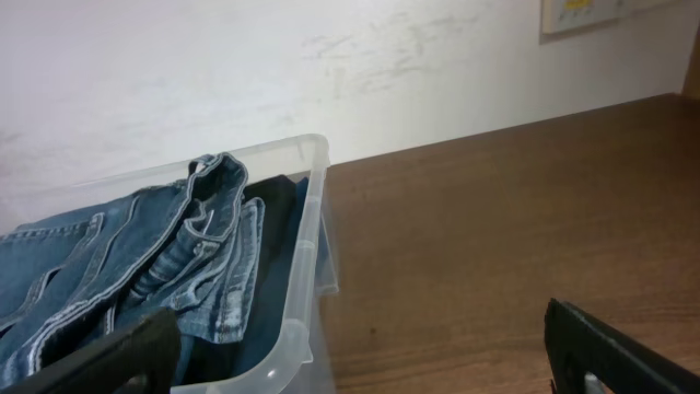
distance from camera to point (336, 65) = 56 cm
point (293, 329) depth = 16 cm
closest to lens, point (57, 367) or point (533, 197) = point (57, 367)
